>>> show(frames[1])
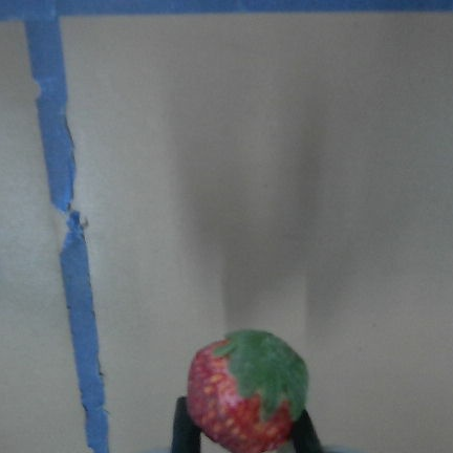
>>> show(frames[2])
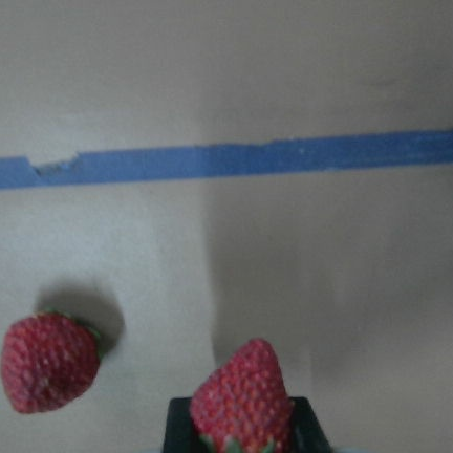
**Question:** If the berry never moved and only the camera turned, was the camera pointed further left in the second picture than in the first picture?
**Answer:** No

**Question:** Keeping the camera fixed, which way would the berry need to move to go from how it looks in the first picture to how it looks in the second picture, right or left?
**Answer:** Left

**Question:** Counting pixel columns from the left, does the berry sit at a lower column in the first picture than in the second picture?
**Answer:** No

